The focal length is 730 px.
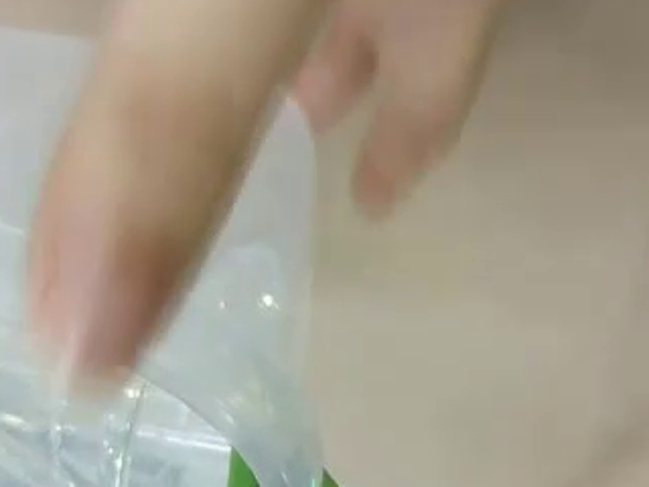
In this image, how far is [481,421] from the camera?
44.5cm

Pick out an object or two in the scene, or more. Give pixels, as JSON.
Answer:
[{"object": "see-through colourless plastic tub", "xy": [299, 423]}]

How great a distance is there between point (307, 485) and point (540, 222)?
0.876 feet

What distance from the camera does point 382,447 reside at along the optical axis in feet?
1.576

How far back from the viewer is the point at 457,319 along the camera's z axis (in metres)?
0.404

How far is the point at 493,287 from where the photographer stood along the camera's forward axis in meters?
0.386

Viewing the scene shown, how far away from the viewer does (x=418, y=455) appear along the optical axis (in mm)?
477

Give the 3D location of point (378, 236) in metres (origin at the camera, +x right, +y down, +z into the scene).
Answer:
(0.028, -0.004, 0.386)

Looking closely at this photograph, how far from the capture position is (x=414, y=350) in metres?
0.424

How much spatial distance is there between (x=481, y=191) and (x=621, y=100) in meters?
0.083

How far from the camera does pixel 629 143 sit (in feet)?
1.053

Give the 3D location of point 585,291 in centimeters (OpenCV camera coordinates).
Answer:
(13.8, 2.3, 37.3)

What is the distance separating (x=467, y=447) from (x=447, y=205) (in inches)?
7.17

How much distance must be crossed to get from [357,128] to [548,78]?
9.4 cm

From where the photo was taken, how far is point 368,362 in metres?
0.438
